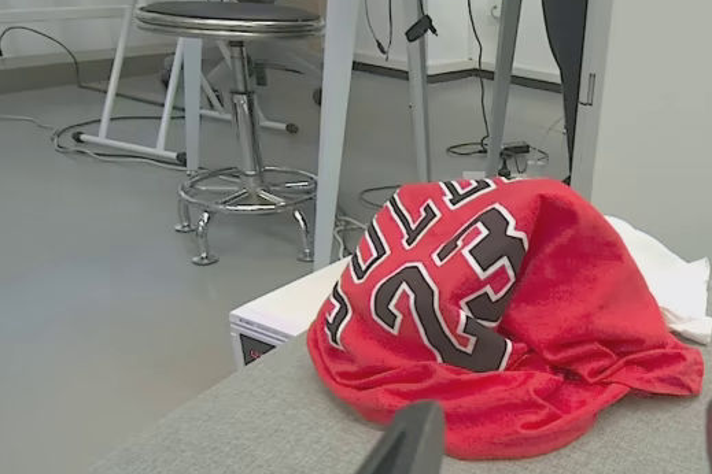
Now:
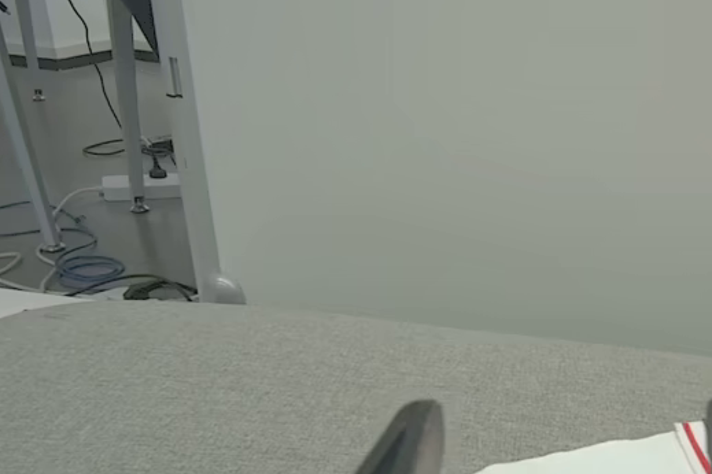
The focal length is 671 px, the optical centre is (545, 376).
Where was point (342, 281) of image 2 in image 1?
hidden
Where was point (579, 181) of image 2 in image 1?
out of view
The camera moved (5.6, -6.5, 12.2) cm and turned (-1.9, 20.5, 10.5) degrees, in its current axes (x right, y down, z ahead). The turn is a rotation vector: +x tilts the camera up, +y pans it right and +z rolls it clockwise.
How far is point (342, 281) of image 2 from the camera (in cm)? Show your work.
Same point in image 1: hidden, so can't triangulate
Depth by eye: about 69.6 cm
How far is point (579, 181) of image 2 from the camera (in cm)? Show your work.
Same point in image 1: out of view, so can't triangulate
Depth by eye: about 61.1 cm
